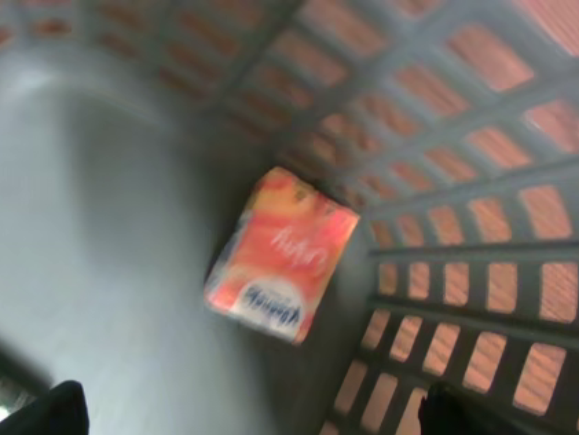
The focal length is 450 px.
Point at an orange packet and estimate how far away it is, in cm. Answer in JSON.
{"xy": [279, 256], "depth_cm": 21.5}
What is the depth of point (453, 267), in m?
0.20
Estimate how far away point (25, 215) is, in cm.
20.7
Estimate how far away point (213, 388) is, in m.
0.23
